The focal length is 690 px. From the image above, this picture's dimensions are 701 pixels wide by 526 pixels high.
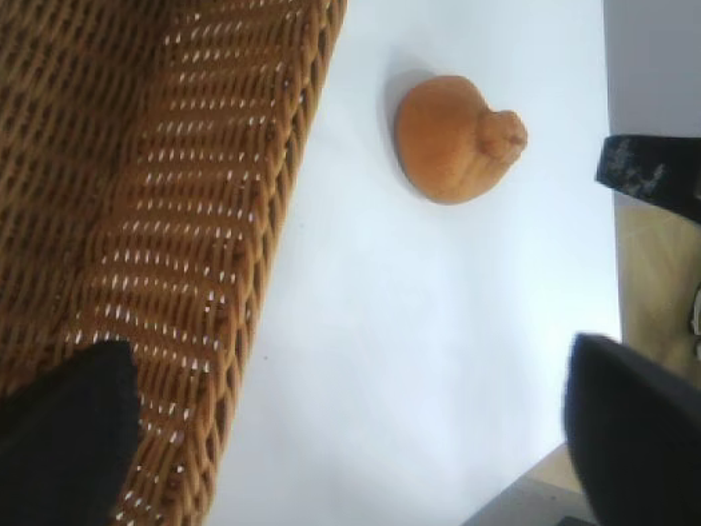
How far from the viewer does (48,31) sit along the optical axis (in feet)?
0.861

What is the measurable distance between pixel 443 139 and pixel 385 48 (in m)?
0.068

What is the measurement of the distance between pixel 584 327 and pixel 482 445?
18.0cm

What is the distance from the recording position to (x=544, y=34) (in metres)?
0.565

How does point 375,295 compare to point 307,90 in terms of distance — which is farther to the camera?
point 375,295

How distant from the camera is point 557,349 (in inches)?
24.07

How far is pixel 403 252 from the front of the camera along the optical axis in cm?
45.3

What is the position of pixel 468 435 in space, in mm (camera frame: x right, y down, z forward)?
(88, 129, 520)

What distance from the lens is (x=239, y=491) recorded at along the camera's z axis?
0.368m

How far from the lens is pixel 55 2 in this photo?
0.861 feet

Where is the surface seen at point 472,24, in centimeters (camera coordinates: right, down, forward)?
(8.7, -17.2, 49.2)

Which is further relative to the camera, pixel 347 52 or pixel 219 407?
pixel 347 52

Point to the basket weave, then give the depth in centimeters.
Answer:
[176,274], 25.4 centimeters

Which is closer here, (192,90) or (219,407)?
(219,407)

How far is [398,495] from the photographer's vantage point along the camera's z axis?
0.465m

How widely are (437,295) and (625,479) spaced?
1.245ft

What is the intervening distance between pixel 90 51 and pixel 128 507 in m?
0.173

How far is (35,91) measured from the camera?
0.857 ft
